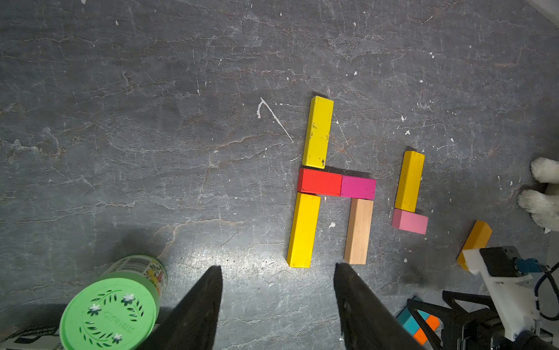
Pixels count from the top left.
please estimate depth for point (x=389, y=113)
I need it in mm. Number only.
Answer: 316
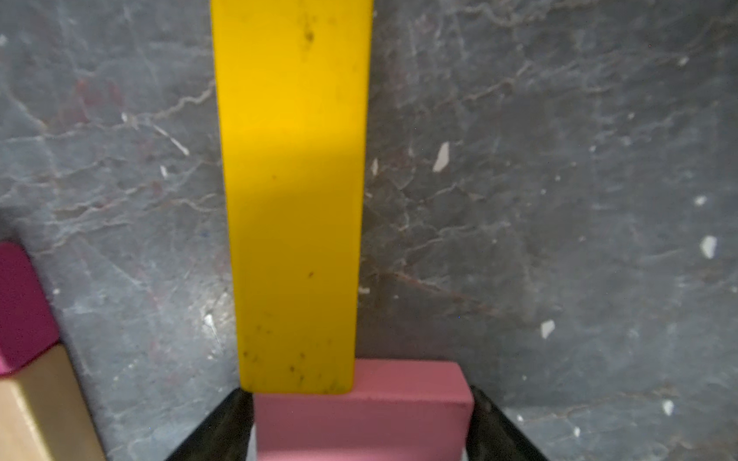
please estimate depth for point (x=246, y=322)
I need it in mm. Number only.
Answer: 70
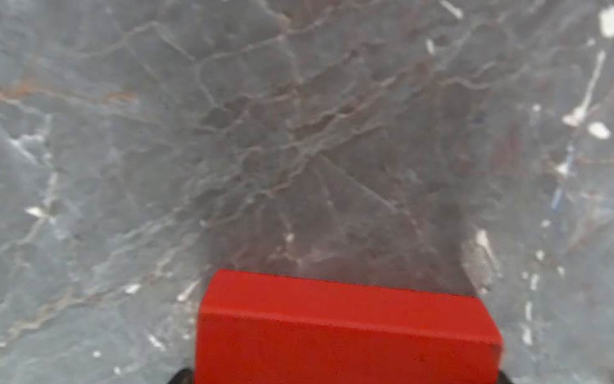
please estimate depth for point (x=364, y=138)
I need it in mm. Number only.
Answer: 86
